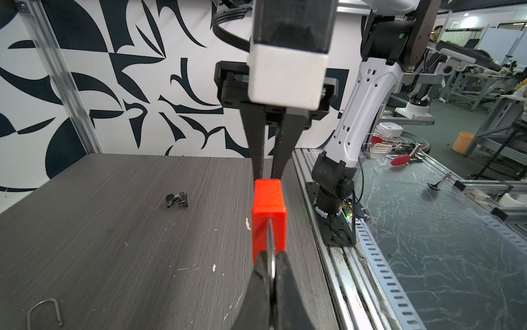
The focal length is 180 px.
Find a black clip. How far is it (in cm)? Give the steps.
Pixel: (173, 198)
Edges: (166, 200), (186, 199)
Size in the image = sqrt((186 - 166)^2 + (200 - 199)^2) = 20 px
Physical size ≈ 4.8 cm
Distance from the camera = focal length * physical size / size in the image = 180 * 4.8 / 20 = 43.2 cm
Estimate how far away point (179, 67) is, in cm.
58.3
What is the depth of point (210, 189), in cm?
52.6
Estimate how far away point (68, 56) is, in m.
0.55
